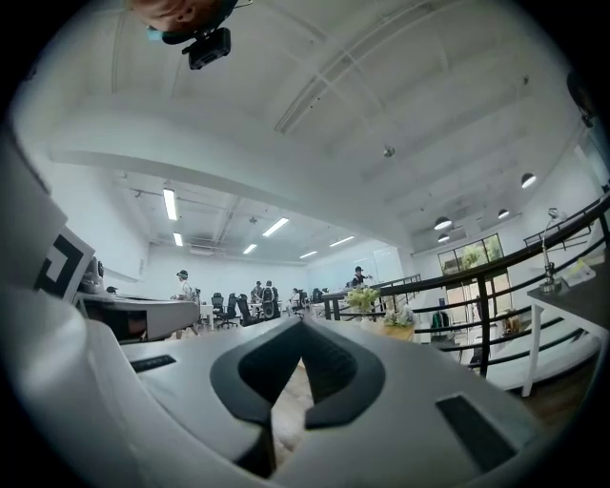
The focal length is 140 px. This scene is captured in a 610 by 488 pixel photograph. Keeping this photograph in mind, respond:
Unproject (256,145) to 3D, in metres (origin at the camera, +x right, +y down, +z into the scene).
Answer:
(-0.569, -1.183, 1.494)

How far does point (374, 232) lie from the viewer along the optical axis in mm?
2971

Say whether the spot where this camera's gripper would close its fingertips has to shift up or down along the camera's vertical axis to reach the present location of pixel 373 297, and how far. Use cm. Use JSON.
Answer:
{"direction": "down", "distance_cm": 28.9}

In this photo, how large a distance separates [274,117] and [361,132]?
1516mm

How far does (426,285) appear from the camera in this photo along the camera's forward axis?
2.873ft

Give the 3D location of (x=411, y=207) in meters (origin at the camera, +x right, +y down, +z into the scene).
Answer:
(3.803, -1.291, 4.363)

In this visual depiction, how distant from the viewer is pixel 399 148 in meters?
2.356

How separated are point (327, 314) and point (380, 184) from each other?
11.499ft

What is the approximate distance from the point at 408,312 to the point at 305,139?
2.751 m

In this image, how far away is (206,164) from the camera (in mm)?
1064

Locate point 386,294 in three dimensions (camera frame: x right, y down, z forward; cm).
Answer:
(71.5, 43.9, 111.8)

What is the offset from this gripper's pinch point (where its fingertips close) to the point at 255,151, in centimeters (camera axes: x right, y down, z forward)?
(-55.4, -113.0, 135.7)

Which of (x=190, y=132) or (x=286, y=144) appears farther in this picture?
(x=286, y=144)

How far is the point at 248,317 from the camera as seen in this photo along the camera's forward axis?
119.32 inches

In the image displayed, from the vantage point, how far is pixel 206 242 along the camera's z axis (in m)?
5.439

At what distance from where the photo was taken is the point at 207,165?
42.12 inches

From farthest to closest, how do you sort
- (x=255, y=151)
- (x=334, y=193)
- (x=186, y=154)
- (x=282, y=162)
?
(x=334, y=193) → (x=282, y=162) → (x=255, y=151) → (x=186, y=154)

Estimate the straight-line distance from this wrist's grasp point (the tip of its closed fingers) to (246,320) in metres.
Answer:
3.622

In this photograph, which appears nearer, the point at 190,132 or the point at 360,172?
the point at 190,132

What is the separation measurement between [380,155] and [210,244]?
261.34 inches

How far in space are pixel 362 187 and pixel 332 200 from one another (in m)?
1.579

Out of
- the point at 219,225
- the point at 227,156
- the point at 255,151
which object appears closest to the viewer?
the point at 227,156

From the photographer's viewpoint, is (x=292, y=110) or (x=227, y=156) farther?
(x=292, y=110)

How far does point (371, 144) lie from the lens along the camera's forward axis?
2337mm

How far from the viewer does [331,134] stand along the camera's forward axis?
84.78 inches

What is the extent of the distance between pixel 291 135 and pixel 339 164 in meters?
1.233

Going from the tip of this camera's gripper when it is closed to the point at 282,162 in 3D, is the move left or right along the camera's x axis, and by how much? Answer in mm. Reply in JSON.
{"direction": "left", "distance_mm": 270}
